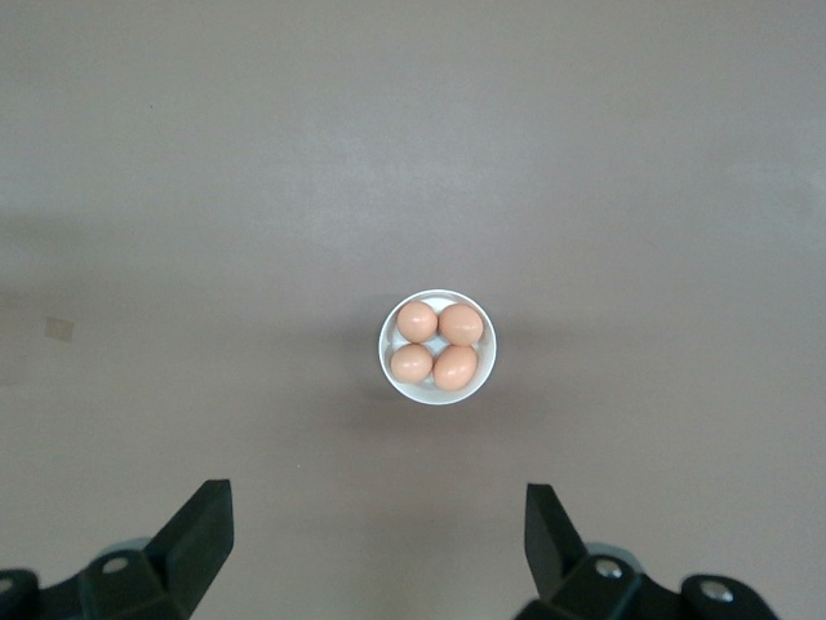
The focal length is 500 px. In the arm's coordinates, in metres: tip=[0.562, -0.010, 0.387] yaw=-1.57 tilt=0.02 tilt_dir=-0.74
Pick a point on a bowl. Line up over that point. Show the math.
Bowl: pixel (436, 346)
Going straight down, the gripper lands at: (399, 334)
Error right in the picture ~ 0.040 m
Error up in the picture ~ -0.017 m
Picture right, in the arm's axes = (cos(yaw), sin(yaw)) = (cos(-1.57), sin(-1.57)) = (0.001, -1.000)
Picture up, in the arm's axes = (-sin(yaw), cos(yaw)) = (1.000, 0.001)
Move = error right * picture right + error up * picture up = 0.040 * (0.001, -1.000) + (-0.017) * (1.000, 0.001) = (-0.017, -0.040) m
Goal = tip + move = (0.562, -0.010) + (-0.017, -0.040) = (0.545, -0.050) m
Length of the move = sqrt((-0.017)**2 + (-0.040)**2) = 0.043 m
Lined up before moving (within 0.02 m)? 0.043 >= 0.02, so no
